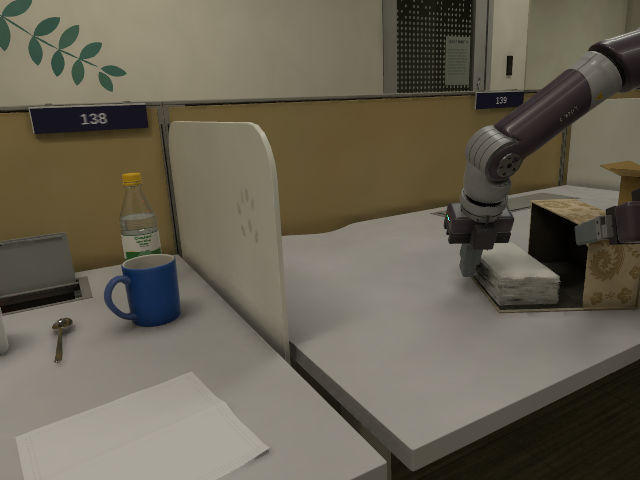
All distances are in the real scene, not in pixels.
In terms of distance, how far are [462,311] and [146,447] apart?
0.482m

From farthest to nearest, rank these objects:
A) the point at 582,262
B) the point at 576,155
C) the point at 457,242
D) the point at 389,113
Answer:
the point at 576,155
the point at 389,113
the point at 582,262
the point at 457,242

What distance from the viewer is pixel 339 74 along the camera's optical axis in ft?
9.559

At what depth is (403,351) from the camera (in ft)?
2.044

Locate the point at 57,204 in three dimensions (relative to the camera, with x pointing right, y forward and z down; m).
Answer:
(-0.552, 1.004, -0.075)

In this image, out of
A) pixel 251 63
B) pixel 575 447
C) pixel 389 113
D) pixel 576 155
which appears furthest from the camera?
pixel 251 63

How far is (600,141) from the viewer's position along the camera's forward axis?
1.644m

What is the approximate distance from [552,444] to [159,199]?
1400 mm

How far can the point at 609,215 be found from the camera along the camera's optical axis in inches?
24.48

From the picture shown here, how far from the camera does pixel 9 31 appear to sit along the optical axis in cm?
208.9

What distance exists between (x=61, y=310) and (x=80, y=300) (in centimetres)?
4.5

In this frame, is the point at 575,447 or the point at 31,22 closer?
the point at 575,447

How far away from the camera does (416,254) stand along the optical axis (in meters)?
1.028

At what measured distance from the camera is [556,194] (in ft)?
5.265

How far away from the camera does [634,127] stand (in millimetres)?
1541

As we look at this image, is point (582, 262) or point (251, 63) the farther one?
point (251, 63)

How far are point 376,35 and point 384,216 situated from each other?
77.64 inches

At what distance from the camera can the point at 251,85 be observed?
2663mm

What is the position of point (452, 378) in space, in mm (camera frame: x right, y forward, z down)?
(154, 556, 161)

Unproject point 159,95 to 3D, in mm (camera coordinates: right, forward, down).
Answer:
(-821, 2441, -739)

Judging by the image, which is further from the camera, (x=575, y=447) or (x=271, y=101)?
(x=575, y=447)

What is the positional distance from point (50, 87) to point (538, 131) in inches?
89.08

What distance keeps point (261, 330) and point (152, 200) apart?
537 millimetres
